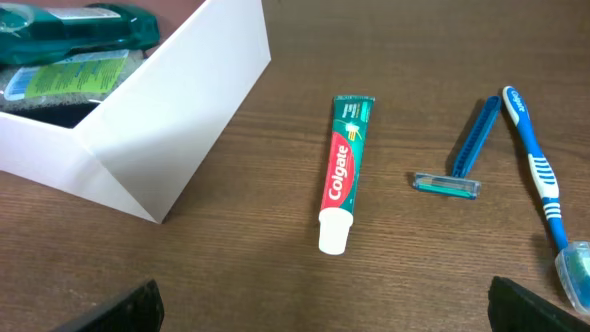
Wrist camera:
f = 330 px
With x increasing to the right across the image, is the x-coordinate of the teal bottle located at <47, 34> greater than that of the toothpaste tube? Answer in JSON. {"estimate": "no"}
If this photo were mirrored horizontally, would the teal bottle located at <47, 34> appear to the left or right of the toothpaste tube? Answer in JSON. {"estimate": "right"}
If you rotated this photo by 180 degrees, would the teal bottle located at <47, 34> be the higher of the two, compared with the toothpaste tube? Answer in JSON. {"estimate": "no"}
